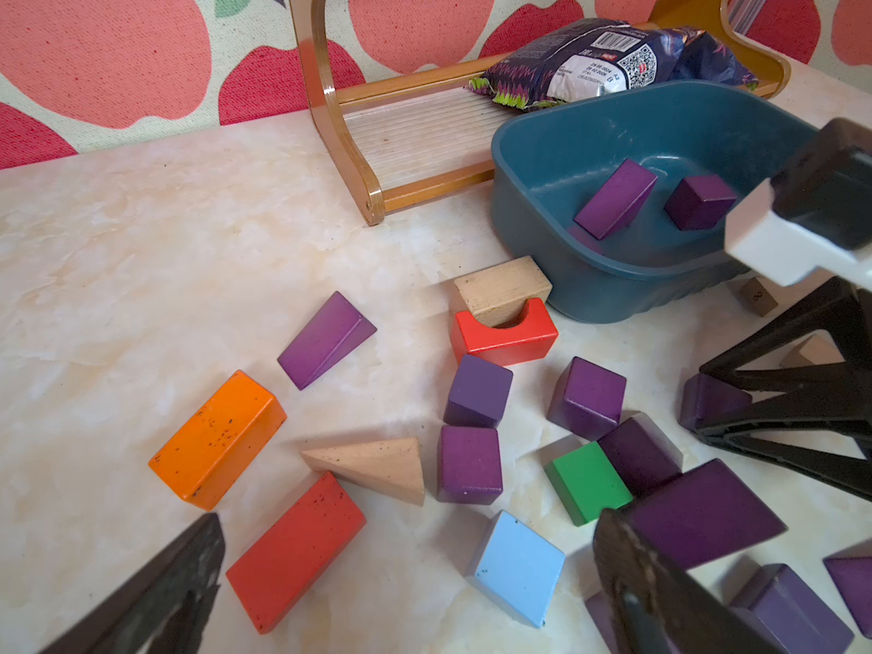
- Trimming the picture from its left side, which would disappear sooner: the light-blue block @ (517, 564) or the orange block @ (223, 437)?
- The orange block.
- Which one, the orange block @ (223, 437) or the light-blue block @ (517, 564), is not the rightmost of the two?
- The orange block.
